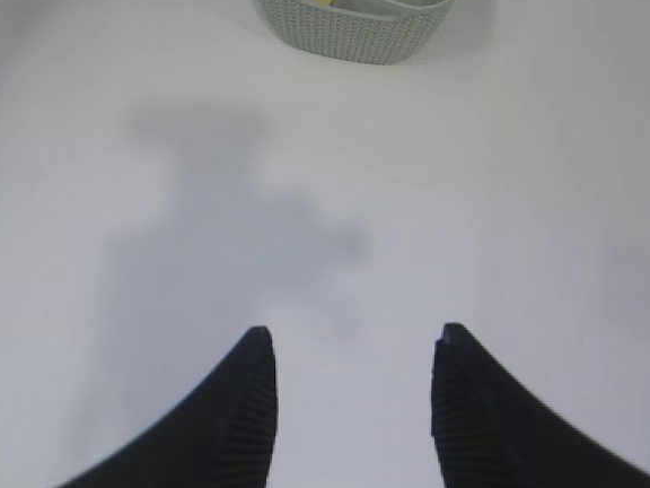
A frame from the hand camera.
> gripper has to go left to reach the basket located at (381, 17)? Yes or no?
no
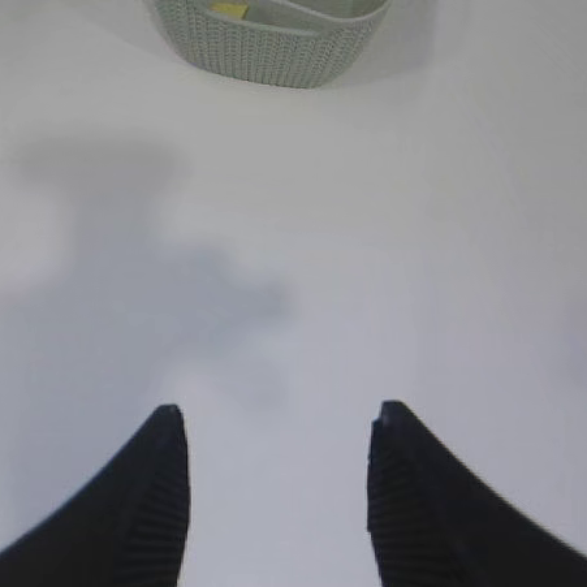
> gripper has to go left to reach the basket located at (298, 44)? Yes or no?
no
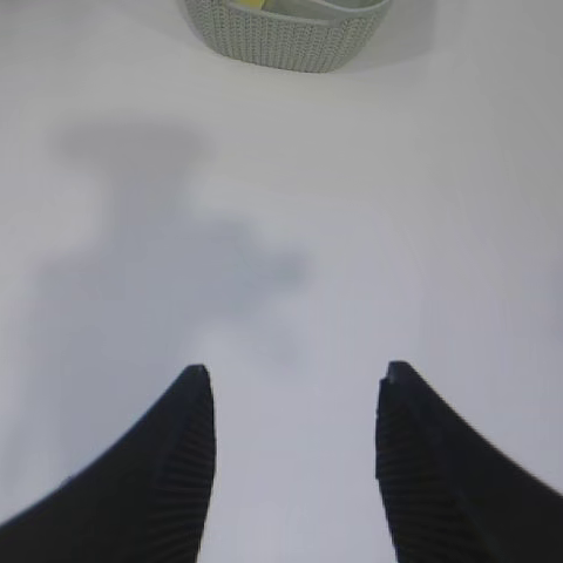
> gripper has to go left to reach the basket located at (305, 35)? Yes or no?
no
